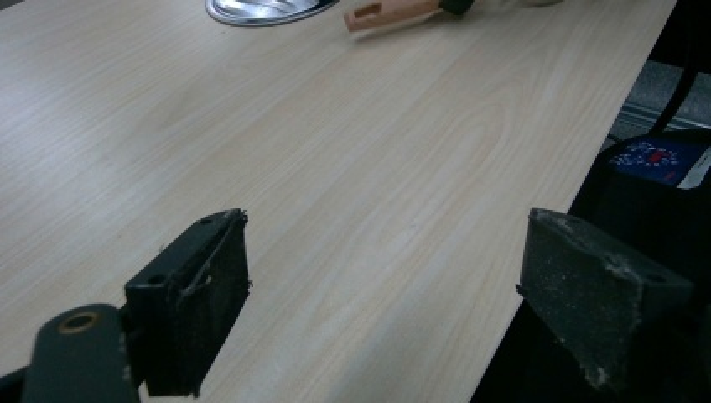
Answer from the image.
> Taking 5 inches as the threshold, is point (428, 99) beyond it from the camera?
Yes.
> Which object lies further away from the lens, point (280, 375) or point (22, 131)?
Point (22, 131).
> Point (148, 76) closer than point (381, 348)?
No.
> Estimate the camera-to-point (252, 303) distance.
6.2 inches.
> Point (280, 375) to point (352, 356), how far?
1.1 inches.
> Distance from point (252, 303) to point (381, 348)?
2.3 inches.
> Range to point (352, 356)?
5.5 inches.
